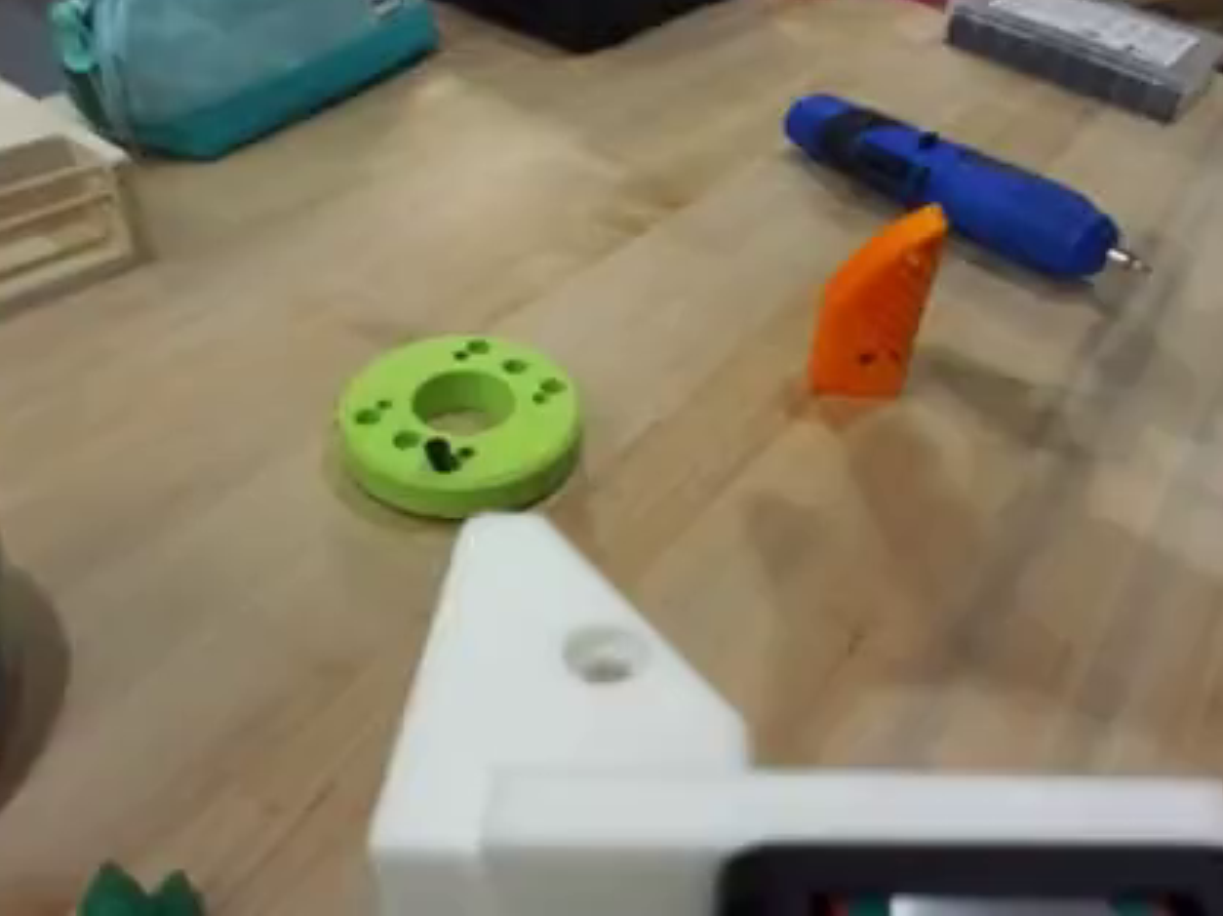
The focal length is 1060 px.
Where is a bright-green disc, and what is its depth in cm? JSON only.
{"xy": [457, 408], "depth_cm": 41.8}
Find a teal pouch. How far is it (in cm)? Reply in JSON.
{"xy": [250, 13], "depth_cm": 55.3}
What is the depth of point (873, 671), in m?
0.353
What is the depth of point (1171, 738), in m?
0.351
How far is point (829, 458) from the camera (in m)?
0.433
